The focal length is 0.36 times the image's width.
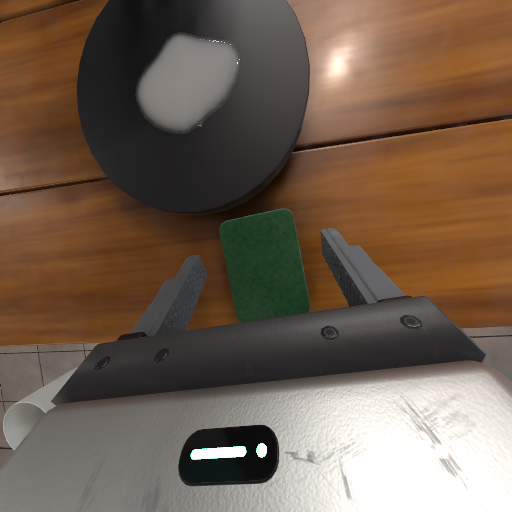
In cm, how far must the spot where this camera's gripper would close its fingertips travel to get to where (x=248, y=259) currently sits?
1.3

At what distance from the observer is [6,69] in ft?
0.686

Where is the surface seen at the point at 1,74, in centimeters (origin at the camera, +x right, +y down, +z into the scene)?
(-26.1, -18.6, 21.0)

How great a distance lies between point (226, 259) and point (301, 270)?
2.34 inches

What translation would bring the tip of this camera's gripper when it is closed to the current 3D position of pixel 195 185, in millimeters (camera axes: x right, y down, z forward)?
(-51, -55, 10)

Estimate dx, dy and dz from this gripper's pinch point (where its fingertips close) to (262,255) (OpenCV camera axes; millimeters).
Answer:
(2, 1, 7)

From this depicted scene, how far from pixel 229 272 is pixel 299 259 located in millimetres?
56

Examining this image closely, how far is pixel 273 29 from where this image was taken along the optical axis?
0.148m

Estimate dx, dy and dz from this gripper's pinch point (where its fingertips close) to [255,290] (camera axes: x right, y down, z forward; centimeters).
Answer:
(-0.4, 2.9, 1.0)

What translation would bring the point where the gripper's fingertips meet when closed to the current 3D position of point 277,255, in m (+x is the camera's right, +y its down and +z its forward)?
(0.014, 0.001, 0.006)

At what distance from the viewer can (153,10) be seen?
0.517ft

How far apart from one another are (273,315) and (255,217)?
78 mm

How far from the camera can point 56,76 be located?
0.667 ft

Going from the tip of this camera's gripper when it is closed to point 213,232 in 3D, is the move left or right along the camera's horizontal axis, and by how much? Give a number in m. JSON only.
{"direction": "left", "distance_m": 0.043}

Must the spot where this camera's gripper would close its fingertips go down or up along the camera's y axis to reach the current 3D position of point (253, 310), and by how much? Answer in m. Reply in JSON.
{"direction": "down", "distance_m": 0.045}

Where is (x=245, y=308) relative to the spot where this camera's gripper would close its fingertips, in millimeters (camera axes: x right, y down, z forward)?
(-12, 43, 12)

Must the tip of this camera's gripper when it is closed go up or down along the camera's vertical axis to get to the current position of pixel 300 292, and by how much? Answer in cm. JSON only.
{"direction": "down", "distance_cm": 3.0}

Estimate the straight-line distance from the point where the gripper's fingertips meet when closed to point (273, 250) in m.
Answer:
0.012

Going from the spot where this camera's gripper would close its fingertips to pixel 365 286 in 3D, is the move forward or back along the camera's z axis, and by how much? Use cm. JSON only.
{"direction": "back", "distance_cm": 6.6}

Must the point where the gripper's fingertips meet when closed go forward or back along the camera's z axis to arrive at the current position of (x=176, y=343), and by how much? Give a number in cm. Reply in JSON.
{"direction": "back", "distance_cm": 8.7}
